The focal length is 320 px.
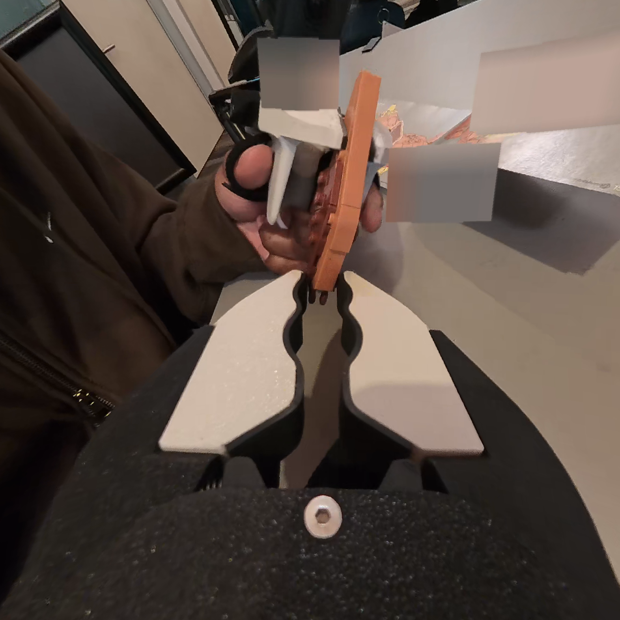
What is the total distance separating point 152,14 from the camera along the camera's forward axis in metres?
2.339

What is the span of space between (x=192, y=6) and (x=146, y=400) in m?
3.922

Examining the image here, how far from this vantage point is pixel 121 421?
7.0 centimetres

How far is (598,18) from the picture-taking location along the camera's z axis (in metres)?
0.313

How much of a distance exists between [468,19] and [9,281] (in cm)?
62.9

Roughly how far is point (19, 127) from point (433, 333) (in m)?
0.359

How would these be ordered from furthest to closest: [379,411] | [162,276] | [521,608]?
[162,276]
[379,411]
[521,608]

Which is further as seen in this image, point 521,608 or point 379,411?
point 379,411

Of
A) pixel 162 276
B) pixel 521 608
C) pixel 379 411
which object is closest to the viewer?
pixel 521 608

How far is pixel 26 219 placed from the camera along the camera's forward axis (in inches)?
9.85

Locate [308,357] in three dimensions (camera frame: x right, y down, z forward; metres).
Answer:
(0.000, 0.033, 0.225)

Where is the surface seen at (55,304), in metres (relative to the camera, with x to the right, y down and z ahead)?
(-0.206, -0.005, 0.269)

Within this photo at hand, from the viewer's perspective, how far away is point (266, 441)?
70 millimetres

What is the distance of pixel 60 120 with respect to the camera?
0.297 meters

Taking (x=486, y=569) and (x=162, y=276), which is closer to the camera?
(x=486, y=569)

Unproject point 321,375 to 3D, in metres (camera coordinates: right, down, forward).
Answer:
(0.008, 0.043, 0.213)

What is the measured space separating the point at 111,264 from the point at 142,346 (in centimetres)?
7.9

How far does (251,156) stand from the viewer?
0.175 meters

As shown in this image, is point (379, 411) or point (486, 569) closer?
point (486, 569)

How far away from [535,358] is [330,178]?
14.4cm

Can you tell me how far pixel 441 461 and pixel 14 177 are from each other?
0.340 metres

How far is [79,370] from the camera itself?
0.921 feet

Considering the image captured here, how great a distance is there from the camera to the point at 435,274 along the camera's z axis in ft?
0.722
